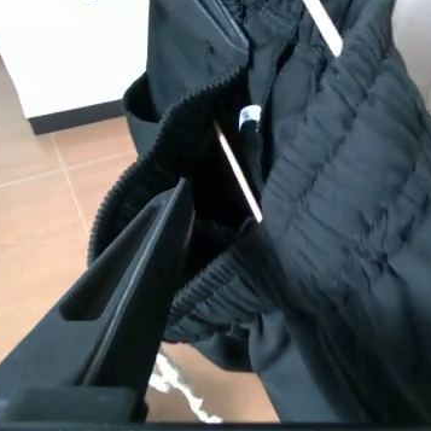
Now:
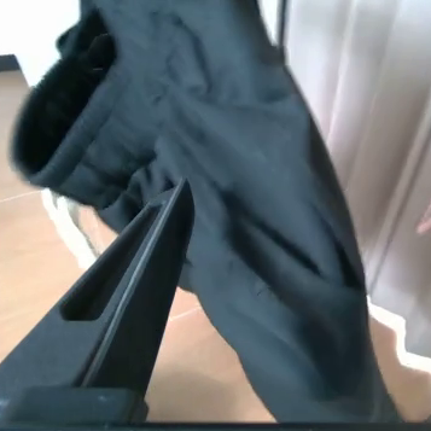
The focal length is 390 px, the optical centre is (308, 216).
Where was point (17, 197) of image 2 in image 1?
out of view
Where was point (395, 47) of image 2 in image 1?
[401, 42]
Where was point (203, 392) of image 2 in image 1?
[201, 388]
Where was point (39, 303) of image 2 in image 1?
[27, 300]
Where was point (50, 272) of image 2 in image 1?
[37, 267]
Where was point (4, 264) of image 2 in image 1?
out of view
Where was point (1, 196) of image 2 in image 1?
out of view
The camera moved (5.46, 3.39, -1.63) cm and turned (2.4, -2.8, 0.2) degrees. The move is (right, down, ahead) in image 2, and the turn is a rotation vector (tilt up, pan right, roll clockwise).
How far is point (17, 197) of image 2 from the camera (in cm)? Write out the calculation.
Same point in image 1: out of view, so can't triangulate
Estimated depth ≈ 152.6 cm
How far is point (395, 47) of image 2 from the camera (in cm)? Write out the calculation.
Same point in image 1: (401, 42)
Lens distortion: small
Corrected for the turn = (401, 42) rotated by (-2.4, 2.8, -0.2) degrees = (419, 59)
Disparity in x = 419 − 395 = 24 px
Pixels from centre = 419 − 308 = 111 px
Depth = (focal length × move right − pixels from centre × move ahead) / disparity = (390 × 5.46 − 111 × (-1.63)) / 24 = (2129.4 − (-180.93)) / 24 = 2310.33 / 24 = 96.3 cm
